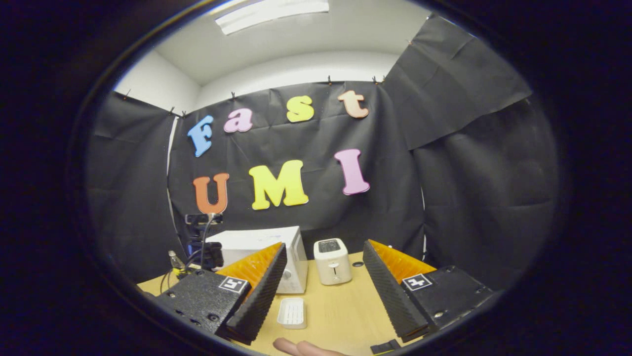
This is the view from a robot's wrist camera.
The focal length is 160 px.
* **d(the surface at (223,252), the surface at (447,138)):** 1.131 m.
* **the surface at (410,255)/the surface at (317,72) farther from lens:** The surface at (317,72).
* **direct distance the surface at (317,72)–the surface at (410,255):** 1.809 m.
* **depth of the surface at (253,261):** 0.102 m.
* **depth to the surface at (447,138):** 0.580 m.
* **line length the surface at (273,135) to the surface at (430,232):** 1.264 m.
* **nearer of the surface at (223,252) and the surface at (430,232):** The surface at (223,252).
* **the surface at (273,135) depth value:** 0.976 m.
